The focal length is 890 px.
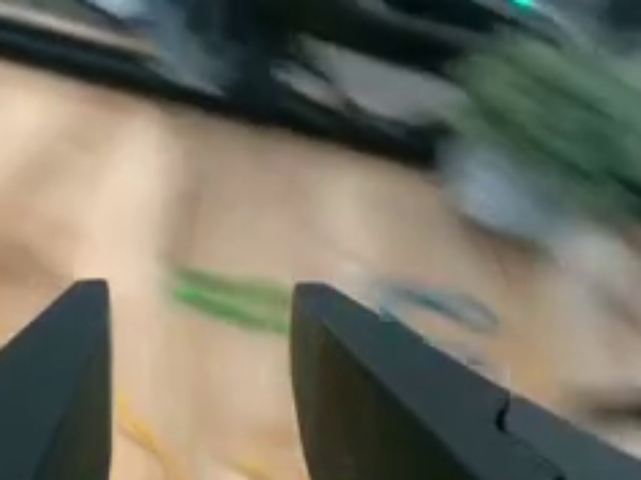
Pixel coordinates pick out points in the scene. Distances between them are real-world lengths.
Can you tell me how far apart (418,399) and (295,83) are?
0.527 metres

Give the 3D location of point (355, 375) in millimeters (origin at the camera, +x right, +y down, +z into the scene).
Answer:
(3, 13, 88)

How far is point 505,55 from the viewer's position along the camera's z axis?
0.616m

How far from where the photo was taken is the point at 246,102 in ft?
1.774

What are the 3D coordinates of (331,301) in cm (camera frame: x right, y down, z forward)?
(0.1, 0.7, 10.3)

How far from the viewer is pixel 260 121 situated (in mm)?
536

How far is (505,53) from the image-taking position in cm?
61.6

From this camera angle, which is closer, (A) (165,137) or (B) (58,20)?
(A) (165,137)

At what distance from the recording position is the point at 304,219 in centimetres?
44.4

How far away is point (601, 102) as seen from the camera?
0.602 meters

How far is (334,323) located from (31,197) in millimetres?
312

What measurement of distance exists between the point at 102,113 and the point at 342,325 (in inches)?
15.72

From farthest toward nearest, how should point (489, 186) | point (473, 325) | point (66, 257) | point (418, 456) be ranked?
point (489, 186) → point (473, 325) → point (66, 257) → point (418, 456)

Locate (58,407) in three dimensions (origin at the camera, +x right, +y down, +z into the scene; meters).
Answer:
(-0.021, 0.014, 0.071)

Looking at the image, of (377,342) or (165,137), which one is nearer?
(377,342)

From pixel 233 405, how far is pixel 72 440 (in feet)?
0.813

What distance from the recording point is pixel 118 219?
0.388m

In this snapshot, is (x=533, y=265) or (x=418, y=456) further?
(x=533, y=265)

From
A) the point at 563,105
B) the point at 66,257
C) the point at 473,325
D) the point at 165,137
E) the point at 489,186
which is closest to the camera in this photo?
the point at 66,257

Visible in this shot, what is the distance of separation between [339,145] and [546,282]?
140 millimetres

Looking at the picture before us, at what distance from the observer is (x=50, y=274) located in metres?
0.339

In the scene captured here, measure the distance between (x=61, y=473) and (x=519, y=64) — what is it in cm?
58.1

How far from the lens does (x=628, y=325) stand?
1.513 ft
